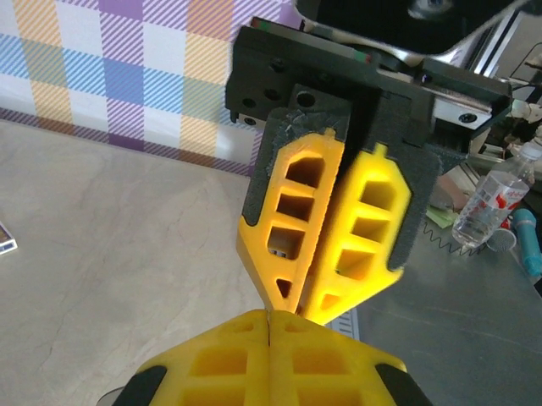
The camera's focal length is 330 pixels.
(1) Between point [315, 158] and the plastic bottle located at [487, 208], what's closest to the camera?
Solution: point [315, 158]
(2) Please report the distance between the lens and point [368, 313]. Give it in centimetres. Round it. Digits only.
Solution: 51
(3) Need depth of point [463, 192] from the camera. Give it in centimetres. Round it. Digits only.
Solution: 90
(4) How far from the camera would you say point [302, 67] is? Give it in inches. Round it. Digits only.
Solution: 4
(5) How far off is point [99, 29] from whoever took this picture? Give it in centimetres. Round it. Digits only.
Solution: 68
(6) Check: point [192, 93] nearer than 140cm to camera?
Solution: yes
